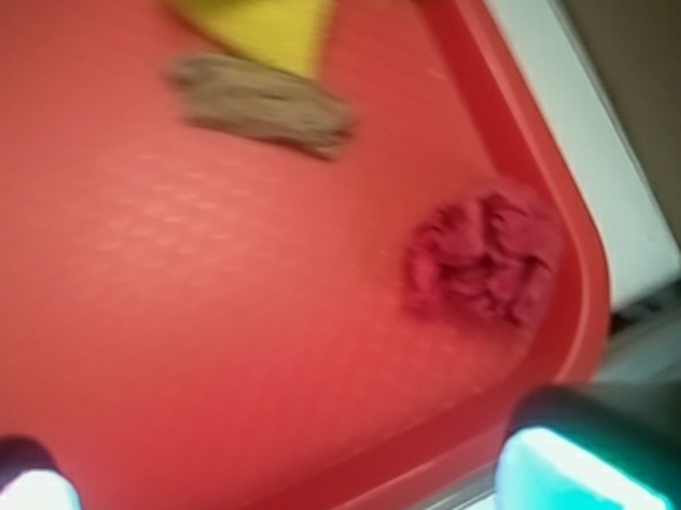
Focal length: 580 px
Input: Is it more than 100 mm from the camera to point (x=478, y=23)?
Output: yes
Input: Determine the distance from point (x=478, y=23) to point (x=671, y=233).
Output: approximately 114 mm
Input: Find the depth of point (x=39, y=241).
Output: approximately 182 mm
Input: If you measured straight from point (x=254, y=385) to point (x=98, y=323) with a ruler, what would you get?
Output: approximately 56 mm
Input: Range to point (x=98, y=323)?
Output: approximately 182 mm
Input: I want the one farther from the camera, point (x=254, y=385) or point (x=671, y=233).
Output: point (x=671, y=233)
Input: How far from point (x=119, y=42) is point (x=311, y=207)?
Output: approximately 90 mm
